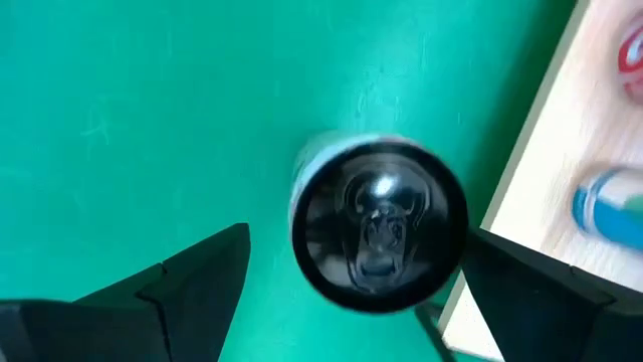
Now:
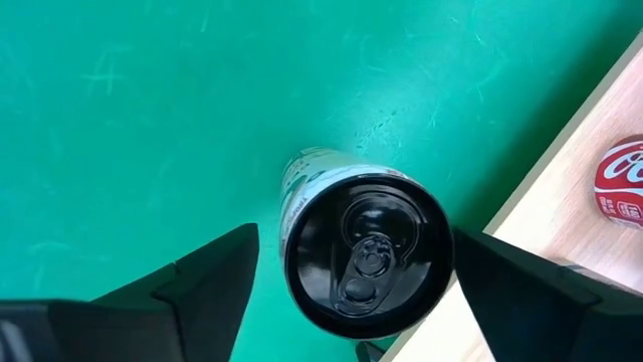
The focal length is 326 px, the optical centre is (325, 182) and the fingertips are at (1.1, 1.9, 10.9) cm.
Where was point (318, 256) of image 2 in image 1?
[327, 237]
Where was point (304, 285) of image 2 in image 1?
[320, 267]
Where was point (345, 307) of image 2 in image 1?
[365, 283]
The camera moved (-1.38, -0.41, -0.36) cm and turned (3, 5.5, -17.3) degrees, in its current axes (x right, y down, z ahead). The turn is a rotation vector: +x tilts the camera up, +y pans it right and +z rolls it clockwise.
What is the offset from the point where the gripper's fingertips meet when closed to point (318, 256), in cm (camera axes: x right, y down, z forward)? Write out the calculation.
In image 1: (327, 237)
Lens distortion: small
Corrected for the turn = (327, 237) rotated by (-3, -5.5, 17.3) degrees = (277, 248)
Disparity in x = 277 − 318 = -41 px
Pixels from centre = 277 − 325 = -48 px
Depth = (focal length × move right − pixels from centre × move ahead) ÷ disparity = (326 × (-1.38) − (-48) × (-0.36)) ÷ (-41) = (-449.88 − 17.28) ÷ (-41) = -467.16 ÷ (-41) = 11.4 cm
Right of the camera = (x − centre x) × depth ÷ focal length = (318 − 325) × 11.4 ÷ 326 = -0.2 cm
Down from the camera = (y − centre y) × depth ÷ focal length = (256 − 182) × 11.4 ÷ 326 = 2.6 cm
From the fingertips = (right, down, depth) − fingertips = (-0.2, 2.6, 11.4) − (1.1, 1.9, 10.9) = (-1.3, 0.7, 0.5) cm
If I closed now, would that point be between the fingertips? yes
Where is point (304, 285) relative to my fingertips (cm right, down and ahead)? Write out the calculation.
In image 1: (320, 267)
Lens distortion: small
Corrected for the turn = (320, 267) rotated by (-3, -5.5, 17.3) degrees = (260, 276)
Disparity in x = 260 − 304 = -44 px
Pixels from centre = 260 − 325 = -65 px
Depth = (focal length × move right − pixels from centre × move ahead) ÷ disparity = (326 × (-1.38) − (-65) × (-0.36)) ÷ (-44) = (-449.88 − 23.4) ÷ (-44) = -473.28 ÷ (-44) = 10.8 cm
Right of the camera = (x − centre x) × depth ÷ focal length = (304 − 325) × 10.8 ÷ 326 = -0.7 cm
Down from the camera = (y − centre y) × depth ÷ focal length = (285 − 182) × 10.8 ÷ 326 = 3.4 cm
From the fingertips = (right, down, depth) − fingertips = (-0.7, 3.4, 10.8) − (1.1, 1.9, 10.9) = (-1.8, 1.5, -0.1) cm
If I closed now, would that point be between the fingertips? maybe
